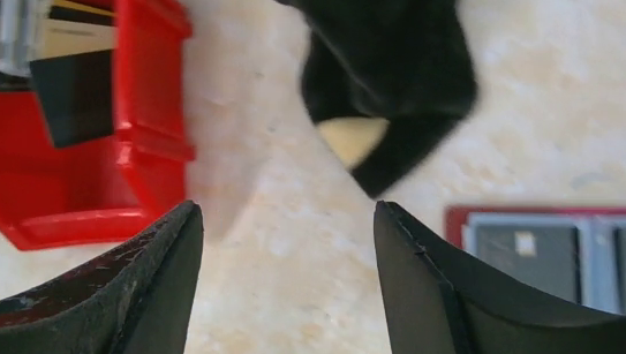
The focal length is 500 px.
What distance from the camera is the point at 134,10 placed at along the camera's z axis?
10.87 inches

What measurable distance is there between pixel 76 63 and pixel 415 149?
0.210 m

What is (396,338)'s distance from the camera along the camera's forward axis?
0.123 m

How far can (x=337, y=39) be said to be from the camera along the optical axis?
0.847ft

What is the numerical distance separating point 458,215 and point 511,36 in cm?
11.2

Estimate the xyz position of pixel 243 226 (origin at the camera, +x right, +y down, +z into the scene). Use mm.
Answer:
(-45, 31, 324)

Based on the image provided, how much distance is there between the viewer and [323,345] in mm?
303

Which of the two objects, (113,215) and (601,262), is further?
(113,215)

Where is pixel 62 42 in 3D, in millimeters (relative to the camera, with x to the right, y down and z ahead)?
(-151, -81, 291)

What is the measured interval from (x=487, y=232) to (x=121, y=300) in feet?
0.758

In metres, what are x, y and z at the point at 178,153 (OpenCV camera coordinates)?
(-0.084, -0.015, 0.308)

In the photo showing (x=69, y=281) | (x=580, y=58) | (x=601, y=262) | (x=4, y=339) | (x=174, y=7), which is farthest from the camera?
(x=174, y=7)

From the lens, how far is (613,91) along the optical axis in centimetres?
27.7

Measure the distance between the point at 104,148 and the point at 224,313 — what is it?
0.479 feet

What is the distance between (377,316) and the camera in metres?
0.297

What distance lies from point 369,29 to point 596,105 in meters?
0.138

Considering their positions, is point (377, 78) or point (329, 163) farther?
point (329, 163)

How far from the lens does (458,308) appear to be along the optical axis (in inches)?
3.09

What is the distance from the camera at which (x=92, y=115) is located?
299mm

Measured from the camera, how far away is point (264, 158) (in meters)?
0.325

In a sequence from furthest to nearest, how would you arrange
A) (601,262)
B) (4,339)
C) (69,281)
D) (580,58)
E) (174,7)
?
(174,7), (580,58), (601,262), (69,281), (4,339)

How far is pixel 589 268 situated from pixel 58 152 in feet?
1.121

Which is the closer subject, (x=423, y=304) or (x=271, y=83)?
(x=423, y=304)
